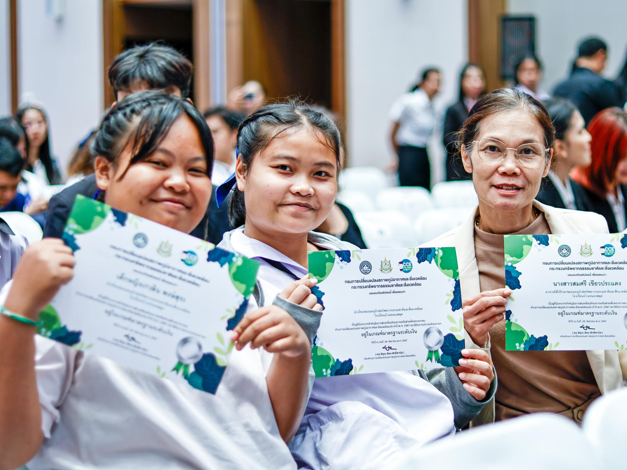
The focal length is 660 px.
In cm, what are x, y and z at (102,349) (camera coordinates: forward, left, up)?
(116, 37, -20)

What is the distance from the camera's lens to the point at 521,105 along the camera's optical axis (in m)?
1.91

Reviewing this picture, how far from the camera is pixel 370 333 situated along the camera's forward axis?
1.50 m

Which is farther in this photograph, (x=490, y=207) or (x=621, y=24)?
(x=621, y=24)

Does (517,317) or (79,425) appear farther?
(517,317)

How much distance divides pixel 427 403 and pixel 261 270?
0.51 m

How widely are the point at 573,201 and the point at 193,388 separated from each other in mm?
2377

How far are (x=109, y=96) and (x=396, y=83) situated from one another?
3684 mm

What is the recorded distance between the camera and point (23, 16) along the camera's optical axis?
8.87 meters

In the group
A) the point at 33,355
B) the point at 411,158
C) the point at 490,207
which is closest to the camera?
the point at 33,355

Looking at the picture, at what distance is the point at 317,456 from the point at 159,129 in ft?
2.56

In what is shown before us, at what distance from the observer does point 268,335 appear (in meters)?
1.22

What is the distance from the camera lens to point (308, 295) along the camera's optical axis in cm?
143

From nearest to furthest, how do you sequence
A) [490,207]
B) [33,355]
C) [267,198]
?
[33,355] → [267,198] → [490,207]

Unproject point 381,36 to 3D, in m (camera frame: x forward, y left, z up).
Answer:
(7.77, -0.80, 2.34)

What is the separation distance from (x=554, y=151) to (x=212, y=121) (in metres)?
2.62

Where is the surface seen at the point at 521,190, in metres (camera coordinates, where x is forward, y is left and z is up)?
(1.85, -0.58, 0.12)

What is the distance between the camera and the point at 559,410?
5.91ft

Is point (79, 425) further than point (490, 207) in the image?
No

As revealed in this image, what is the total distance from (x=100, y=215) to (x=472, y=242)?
1168mm

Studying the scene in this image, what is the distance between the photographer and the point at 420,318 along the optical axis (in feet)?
5.04

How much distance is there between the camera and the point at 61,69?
8.74m

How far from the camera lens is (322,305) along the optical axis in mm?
1480
